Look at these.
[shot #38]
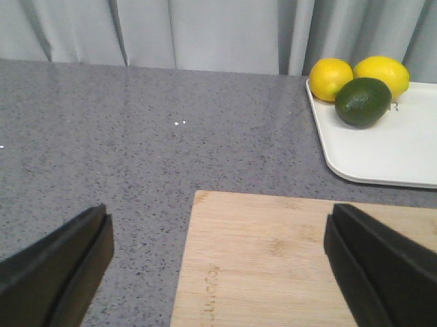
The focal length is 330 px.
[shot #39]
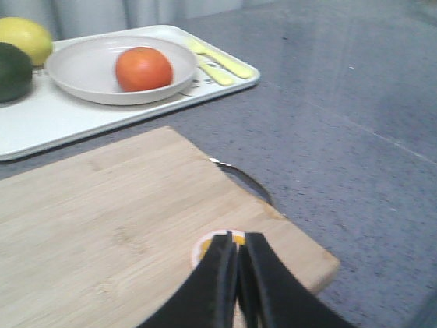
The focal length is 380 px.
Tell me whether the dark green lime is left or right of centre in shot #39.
left
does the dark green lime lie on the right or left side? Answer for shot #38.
right
